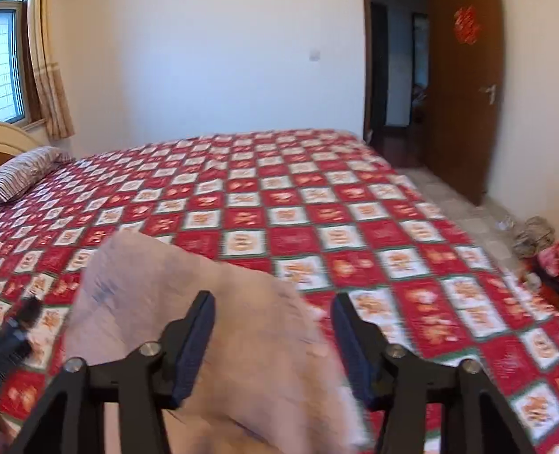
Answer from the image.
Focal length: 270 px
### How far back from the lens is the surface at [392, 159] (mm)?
2833mm, roughly.

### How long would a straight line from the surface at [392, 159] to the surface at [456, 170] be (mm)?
879mm

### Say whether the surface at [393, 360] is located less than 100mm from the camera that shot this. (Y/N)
Y

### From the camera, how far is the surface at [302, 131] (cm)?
It's roughly 129.7cm from the lens.

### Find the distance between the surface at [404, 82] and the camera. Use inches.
Its depth is about 132.4in.

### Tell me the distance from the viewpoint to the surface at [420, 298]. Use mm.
384mm from the camera.

